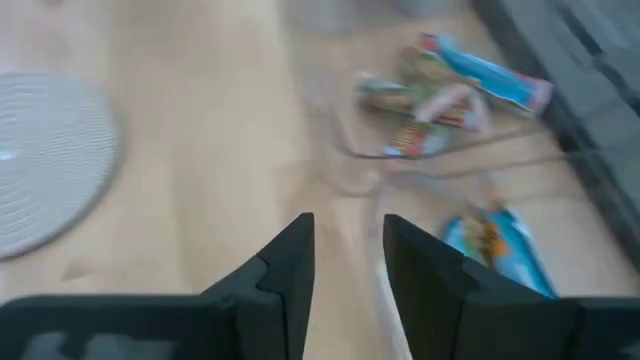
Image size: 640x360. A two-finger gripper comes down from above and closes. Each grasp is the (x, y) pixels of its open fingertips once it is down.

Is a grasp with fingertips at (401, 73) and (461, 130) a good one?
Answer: No

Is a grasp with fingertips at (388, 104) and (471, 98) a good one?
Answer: Yes

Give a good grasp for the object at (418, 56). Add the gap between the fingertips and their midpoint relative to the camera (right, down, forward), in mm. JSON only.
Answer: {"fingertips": [[389, 105], [469, 74]], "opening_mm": 84, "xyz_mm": [100, -82, 293]}

